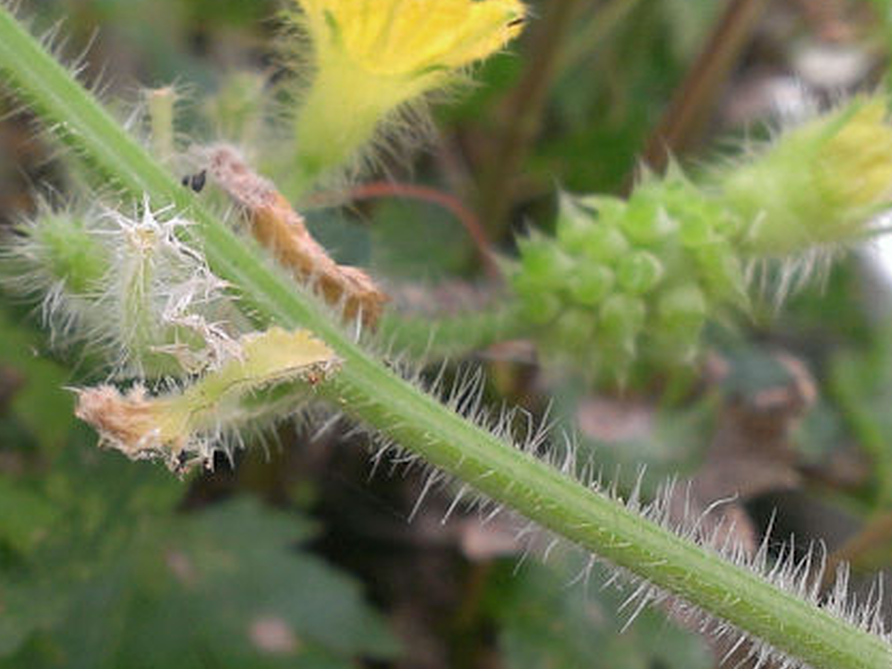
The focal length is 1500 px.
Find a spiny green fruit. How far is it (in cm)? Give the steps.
Location: (632, 278)
Endpoints: (529, 325), (739, 229)
Apparent size = √((739 − 529)² + (325 − 229)²) = 231 px
Physical size ≈ 1.5 cm
Distance from the camera = focal length × physical size ÷ apparent size = 1500 × 1.5 ÷ 231 = 9.7 cm
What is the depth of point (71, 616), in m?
0.104
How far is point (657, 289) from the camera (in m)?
0.098
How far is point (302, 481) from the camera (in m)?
0.138
